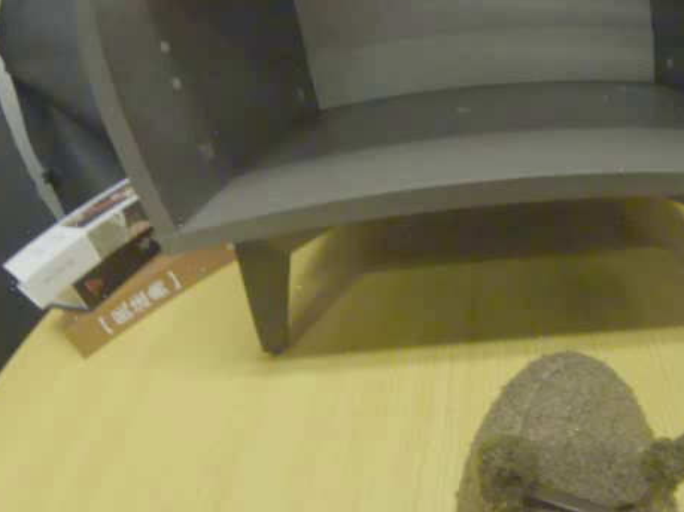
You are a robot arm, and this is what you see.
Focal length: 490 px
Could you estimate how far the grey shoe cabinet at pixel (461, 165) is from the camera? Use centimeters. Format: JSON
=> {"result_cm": 24.1}
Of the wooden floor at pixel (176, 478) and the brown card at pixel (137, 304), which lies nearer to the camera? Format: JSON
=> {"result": "wooden floor"}
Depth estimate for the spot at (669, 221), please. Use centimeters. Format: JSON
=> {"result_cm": 36.4}
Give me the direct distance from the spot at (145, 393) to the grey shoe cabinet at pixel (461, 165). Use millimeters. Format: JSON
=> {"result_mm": 298}
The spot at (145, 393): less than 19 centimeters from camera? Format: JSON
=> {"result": false}
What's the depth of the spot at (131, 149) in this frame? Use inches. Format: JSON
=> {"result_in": 9.4}
